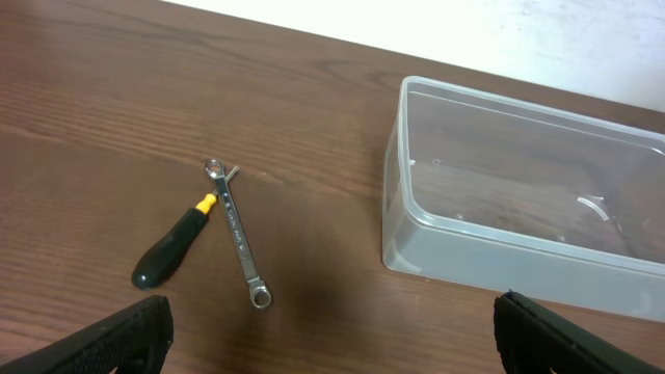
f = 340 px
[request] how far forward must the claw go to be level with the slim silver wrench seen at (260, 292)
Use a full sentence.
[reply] Counting only the direction the gripper points, the slim silver wrench seen at (260, 292) is ahead of the jaw tips by 13.8 centimeters.
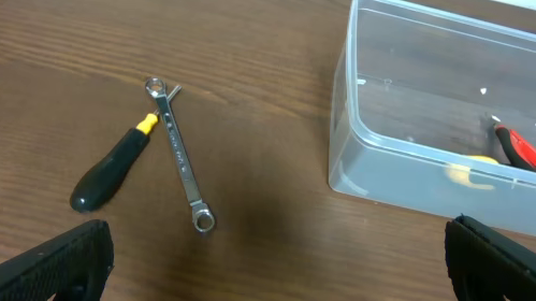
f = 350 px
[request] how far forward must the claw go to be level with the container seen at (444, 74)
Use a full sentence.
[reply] Counting only the direction the gripper points, the container seen at (444, 74) is ahead of the jaw tips by 30.3 centimeters.
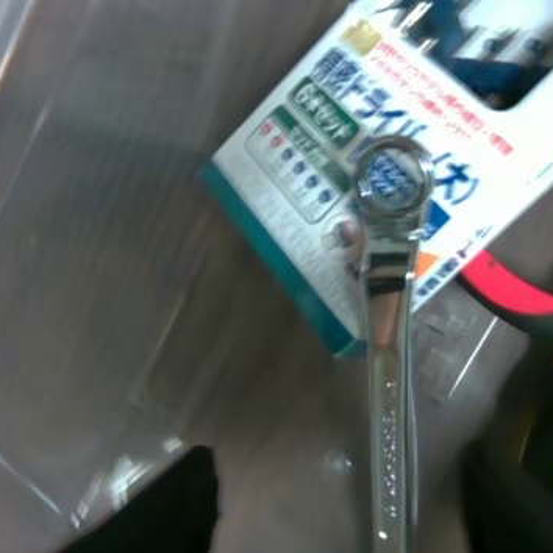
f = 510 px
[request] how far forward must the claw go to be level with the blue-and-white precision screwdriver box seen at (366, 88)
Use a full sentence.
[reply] Counting only the direction the gripper points, the blue-and-white precision screwdriver box seen at (366, 88) is ahead of the jaw tips by 8.5 centimeters.
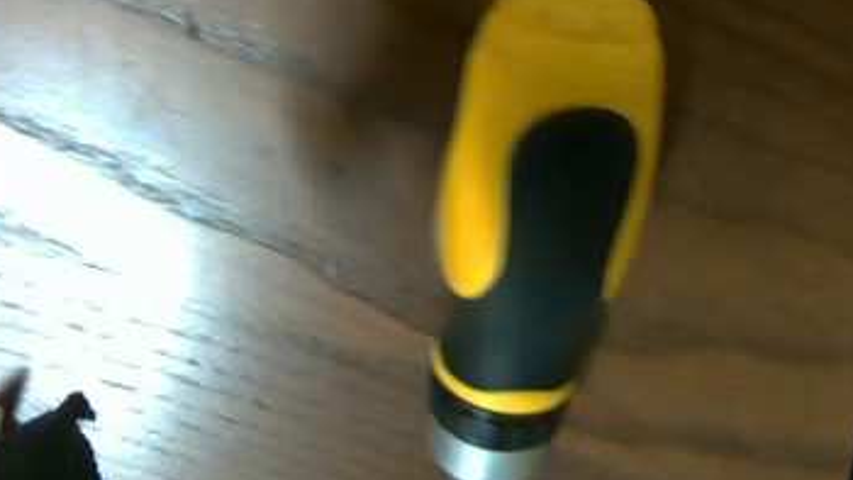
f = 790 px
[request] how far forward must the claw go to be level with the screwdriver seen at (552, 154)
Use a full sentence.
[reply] Counting only the direction the gripper points, the screwdriver seen at (552, 154) is ahead of the jaw tips by 2.3 centimeters.
